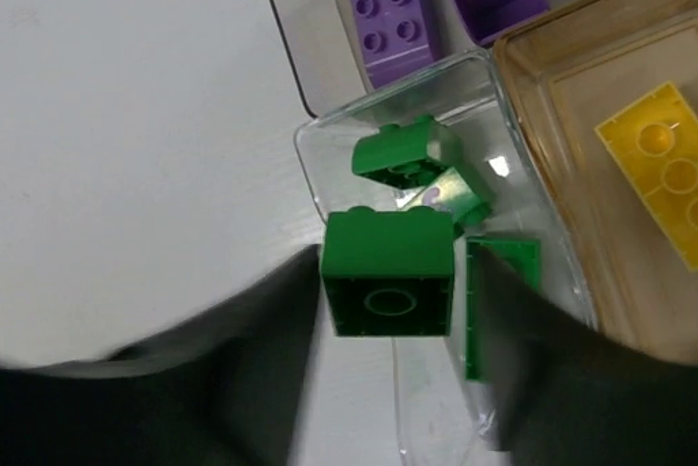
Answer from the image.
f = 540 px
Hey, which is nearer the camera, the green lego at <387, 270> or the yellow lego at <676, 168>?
green lego
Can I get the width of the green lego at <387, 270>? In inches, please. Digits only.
1.2
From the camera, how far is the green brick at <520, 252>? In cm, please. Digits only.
22.5
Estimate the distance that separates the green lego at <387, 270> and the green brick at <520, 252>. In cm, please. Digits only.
10.8
